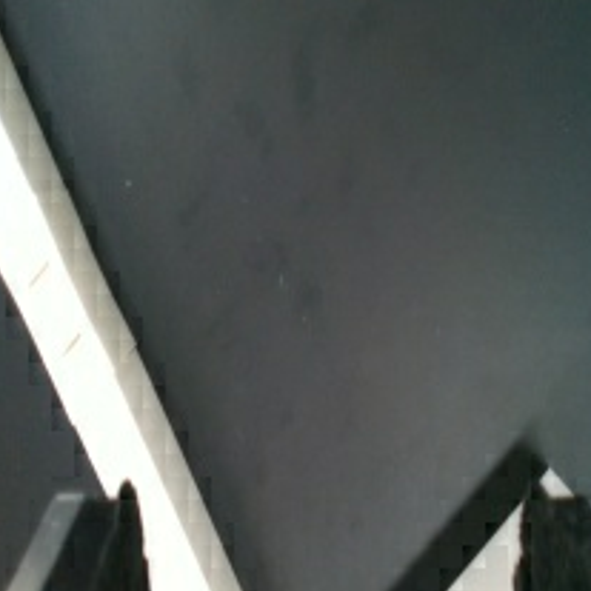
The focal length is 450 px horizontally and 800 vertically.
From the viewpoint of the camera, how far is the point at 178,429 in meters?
0.224

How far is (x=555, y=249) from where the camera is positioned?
220 mm

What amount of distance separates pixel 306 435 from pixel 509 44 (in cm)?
14.3

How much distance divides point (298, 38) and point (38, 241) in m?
0.119

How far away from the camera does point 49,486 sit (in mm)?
224

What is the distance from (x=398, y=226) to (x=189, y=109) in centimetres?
10.3

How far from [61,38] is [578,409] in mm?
269

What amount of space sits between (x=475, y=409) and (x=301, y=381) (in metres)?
0.089

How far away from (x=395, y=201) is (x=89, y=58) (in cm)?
14.4

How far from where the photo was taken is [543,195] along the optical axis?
217mm

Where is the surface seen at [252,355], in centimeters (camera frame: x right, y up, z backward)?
(-2.1, -1.7, -22.1)

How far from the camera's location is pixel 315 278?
21.8 cm

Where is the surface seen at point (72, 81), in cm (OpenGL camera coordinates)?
(-10.0, 5.4, -20.5)

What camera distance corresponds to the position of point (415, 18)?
0.677 feet

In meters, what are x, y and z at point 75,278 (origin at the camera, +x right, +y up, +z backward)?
(-0.093, 0.004, -0.194)

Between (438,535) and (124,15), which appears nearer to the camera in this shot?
(124,15)

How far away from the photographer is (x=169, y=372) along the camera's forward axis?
22.1 cm

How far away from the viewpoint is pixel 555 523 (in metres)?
0.076

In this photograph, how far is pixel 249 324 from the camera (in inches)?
8.64
